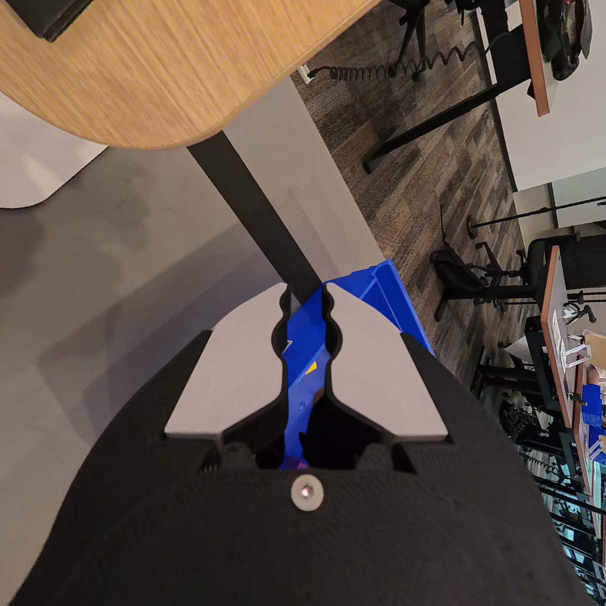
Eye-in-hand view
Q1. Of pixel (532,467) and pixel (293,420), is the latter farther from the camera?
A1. No.

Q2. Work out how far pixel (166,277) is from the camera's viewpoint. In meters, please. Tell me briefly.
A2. Roughly 0.245 m.

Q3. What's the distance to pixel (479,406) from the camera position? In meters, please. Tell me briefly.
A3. Around 0.070 m.

